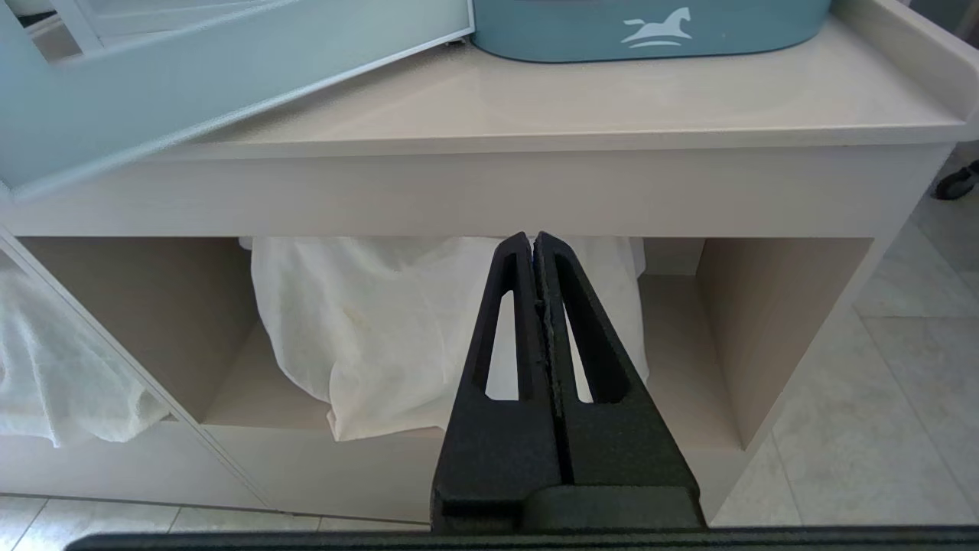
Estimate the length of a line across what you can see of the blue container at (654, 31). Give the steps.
Physical span ≈ 29.9 cm
Opposite edges: (476, 31), (818, 31)
Apparent span = 818 - 476 = 342 px
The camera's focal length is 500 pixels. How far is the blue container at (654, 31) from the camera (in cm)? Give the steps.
Depth = focal length · physical span / apparent span = 500 · 29.9 / 342 = 43.7 cm
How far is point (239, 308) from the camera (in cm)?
87.1
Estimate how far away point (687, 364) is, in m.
0.782
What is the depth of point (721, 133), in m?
0.338
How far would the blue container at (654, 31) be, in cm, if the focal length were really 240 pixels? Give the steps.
Depth = focal length · physical span / apparent span = 240 · 29.9 / 342 = 21.0 cm
